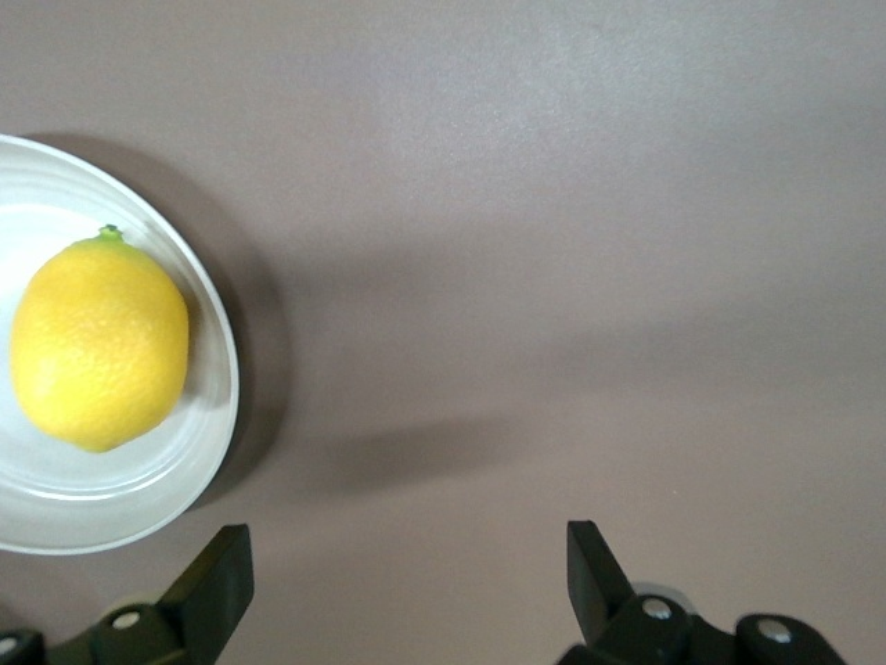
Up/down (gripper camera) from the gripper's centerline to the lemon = up
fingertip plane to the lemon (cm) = 4.4
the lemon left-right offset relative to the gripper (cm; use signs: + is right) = -11.8
